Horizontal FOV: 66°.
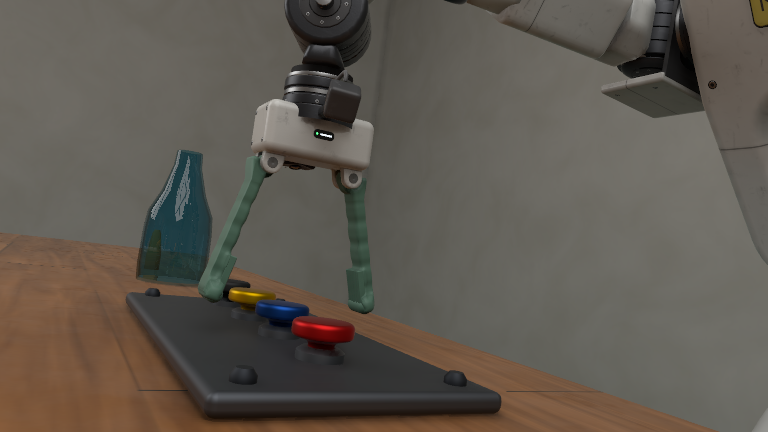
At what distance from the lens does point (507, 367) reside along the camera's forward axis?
594 mm

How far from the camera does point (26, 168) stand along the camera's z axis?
3353mm

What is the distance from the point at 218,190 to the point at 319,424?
3711 mm

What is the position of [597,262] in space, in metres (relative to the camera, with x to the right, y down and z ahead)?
(0.882, 0.192, 2.441)

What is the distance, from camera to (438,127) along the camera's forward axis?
3.648 m

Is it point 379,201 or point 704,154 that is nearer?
point 704,154

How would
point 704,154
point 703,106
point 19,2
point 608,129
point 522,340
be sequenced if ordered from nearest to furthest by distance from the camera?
point 703,106, point 704,154, point 608,129, point 522,340, point 19,2

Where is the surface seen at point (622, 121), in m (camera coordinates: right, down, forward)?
(0.982, -0.389, 2.435)

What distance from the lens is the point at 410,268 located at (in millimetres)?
3692

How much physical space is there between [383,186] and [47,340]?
12.272ft

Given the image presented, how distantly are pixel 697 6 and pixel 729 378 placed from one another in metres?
1.552

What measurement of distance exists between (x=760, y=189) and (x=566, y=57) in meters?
2.115

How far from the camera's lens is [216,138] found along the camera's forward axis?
12.674ft

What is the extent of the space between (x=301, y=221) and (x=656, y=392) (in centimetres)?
262.8

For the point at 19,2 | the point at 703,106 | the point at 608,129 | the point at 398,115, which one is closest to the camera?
the point at 703,106

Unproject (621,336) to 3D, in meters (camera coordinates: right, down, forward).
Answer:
(0.920, 0.467, 2.289)

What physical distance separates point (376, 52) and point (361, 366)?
4215mm

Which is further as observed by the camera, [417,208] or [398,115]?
[398,115]

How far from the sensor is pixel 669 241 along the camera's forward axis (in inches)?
85.42

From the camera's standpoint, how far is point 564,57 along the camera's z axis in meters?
2.782

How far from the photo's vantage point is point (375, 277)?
4068 millimetres

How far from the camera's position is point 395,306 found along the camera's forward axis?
3.782 meters

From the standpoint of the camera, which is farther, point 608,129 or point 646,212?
point 608,129
